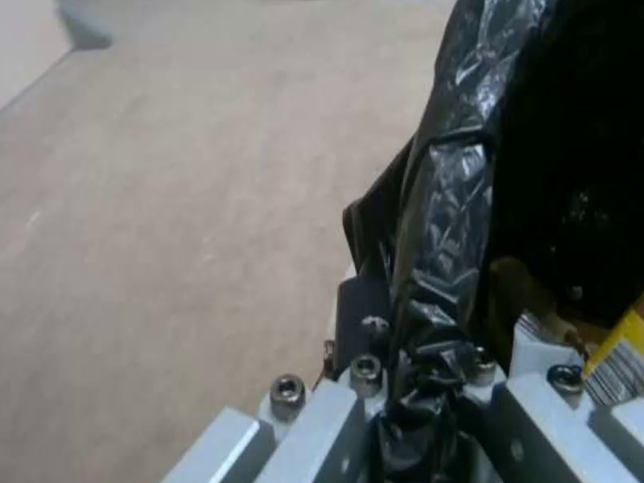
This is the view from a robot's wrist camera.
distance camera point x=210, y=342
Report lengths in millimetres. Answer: 601 millimetres.
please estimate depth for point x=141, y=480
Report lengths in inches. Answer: 19.5 inches.
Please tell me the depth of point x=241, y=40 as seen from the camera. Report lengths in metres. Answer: 1.294 metres.
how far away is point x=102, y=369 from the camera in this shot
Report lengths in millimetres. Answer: 610 millimetres.
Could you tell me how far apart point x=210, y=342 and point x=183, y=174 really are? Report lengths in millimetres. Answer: 385 millimetres.
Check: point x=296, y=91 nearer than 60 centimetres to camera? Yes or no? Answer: No.
